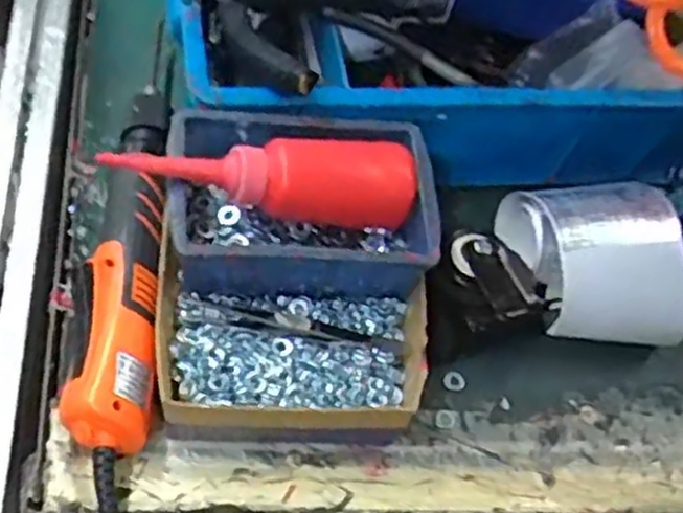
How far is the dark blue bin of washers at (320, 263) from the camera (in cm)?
44.8
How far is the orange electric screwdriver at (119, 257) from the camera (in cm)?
46.0
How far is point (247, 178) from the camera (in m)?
0.41
